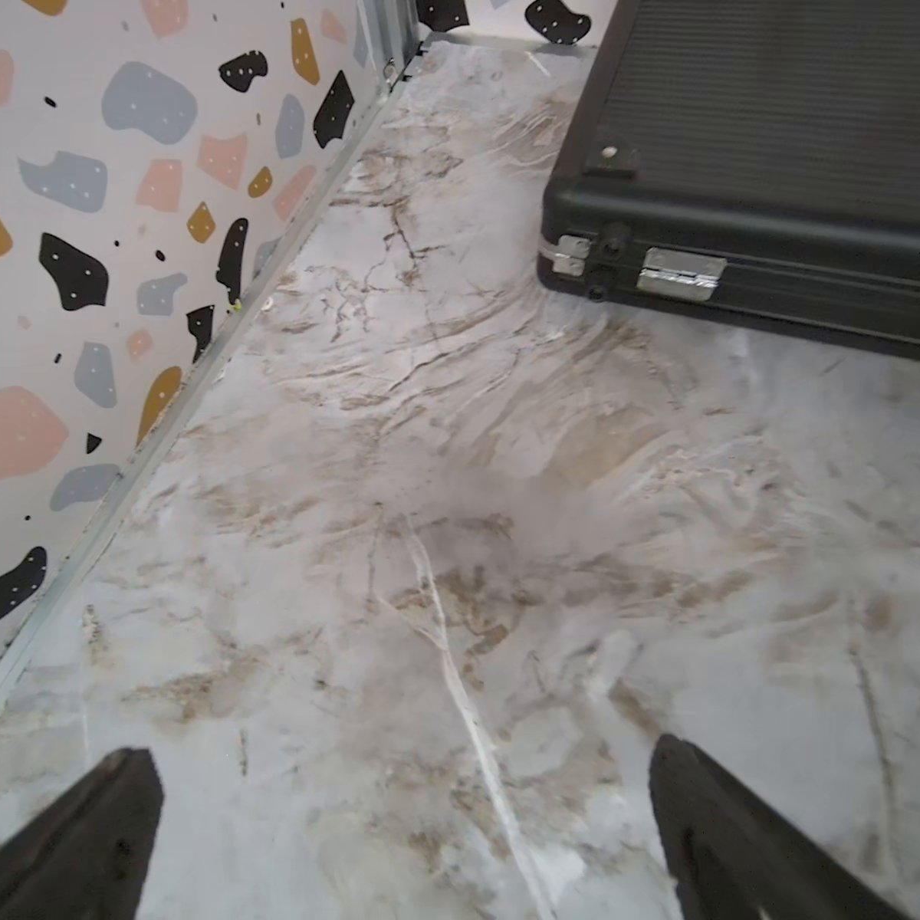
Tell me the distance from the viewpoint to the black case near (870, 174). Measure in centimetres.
20.6
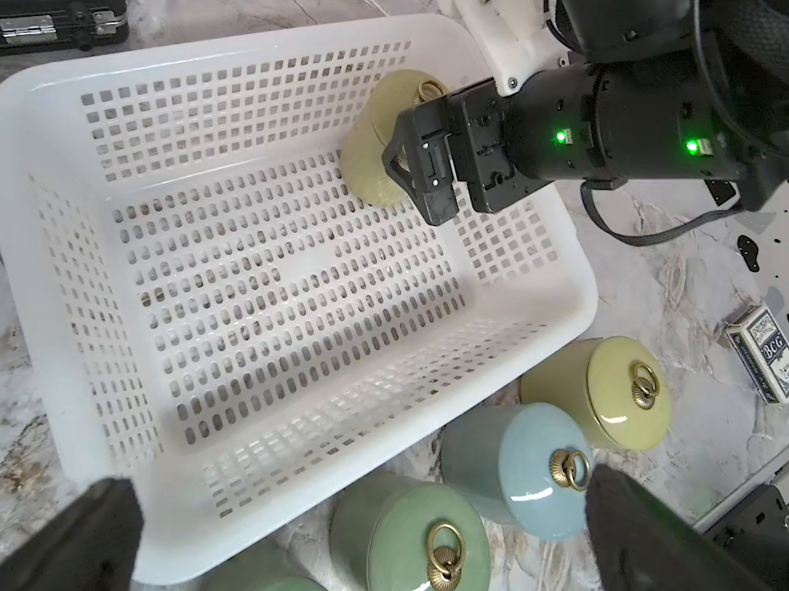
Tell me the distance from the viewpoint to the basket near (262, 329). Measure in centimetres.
35.8
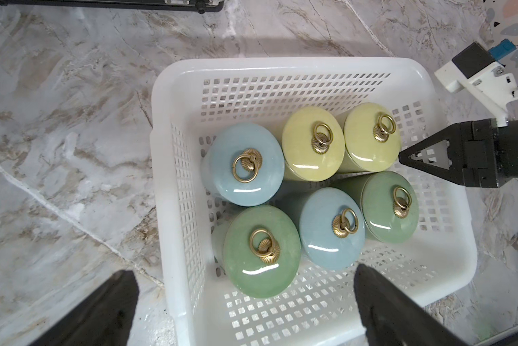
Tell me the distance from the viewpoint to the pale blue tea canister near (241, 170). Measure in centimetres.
20.9
